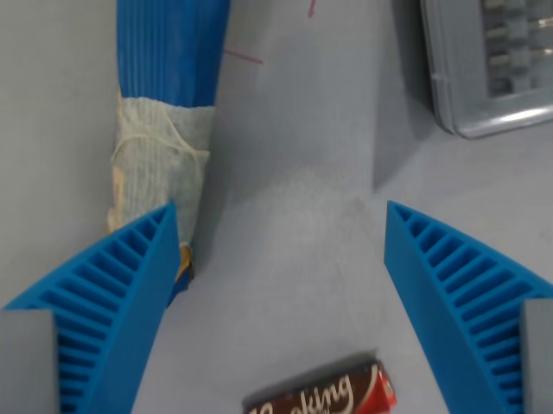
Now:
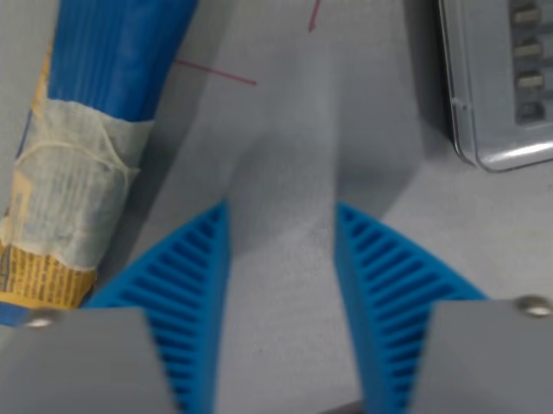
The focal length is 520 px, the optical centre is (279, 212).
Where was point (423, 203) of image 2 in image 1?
[410, 170]
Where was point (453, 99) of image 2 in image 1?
[433, 75]
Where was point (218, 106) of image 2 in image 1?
[229, 84]
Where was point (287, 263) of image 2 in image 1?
[290, 225]
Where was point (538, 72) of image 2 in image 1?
[506, 52]
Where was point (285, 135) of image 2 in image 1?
[288, 110]
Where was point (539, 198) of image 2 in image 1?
[512, 165]
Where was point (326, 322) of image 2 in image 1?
[324, 278]
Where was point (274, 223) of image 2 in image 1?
[278, 189]
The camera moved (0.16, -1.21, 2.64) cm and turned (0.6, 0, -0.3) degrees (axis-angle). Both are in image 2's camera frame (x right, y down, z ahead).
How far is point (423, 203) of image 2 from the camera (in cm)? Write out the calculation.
Match in image 1: (410, 170)
Lens distortion: small
Corrected for the turn = (410, 170) rotated by (-0.6, 0, 0.3) degrees = (410, 176)
Disparity in y = 176 − 203 = -27 px
Pixels from centre = 176 − 212 = -36 px
Depth = (focal length × move down − pixels from centre × move ahead) ÷ disparity = (520 × (-1.21) − (-36) × 2.64) ÷ (-27) = (-629.2 − (-95.04)) ÷ (-27) = -534.16 ÷ (-27) = 19.8 cm
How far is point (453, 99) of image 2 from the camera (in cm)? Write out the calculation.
Match in image 1: (433, 75)
Lens distortion: small
Corrected for the turn = (433, 75) rotated by (-0.6, 0, 0.3) degrees = (433, 82)
Disparity in x = 433 − 453 = -20 px
Pixels from centre = 433 − 279 = 154 px
Depth = (focal length × move right − pixels from centre × move ahead) ÷ disparity = (520 × 0.16 − 154 × 2.64) ÷ (-20) = (83.2 − 406.56) ÷ (-20) = -323.36 ÷ (-20) = 16.2 cm
